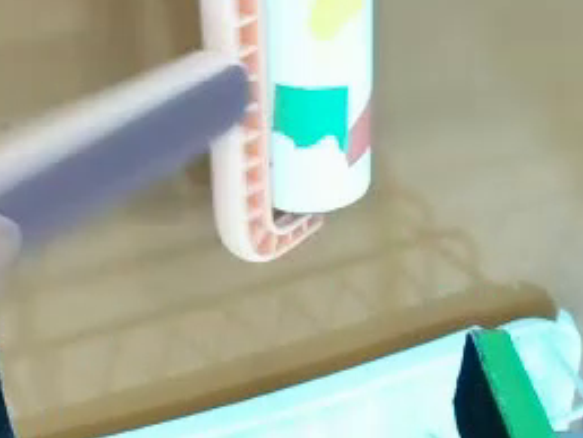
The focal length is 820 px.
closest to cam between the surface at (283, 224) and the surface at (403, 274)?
For the surface at (283, 224) versus the surface at (403, 274), closer to the camera is the surface at (283, 224).
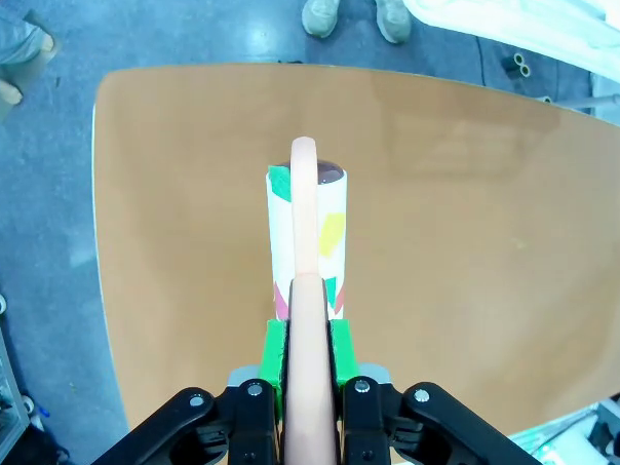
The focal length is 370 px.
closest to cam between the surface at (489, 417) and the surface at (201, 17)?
For the surface at (489, 417) versus the surface at (201, 17), closer to the camera is the surface at (489, 417).
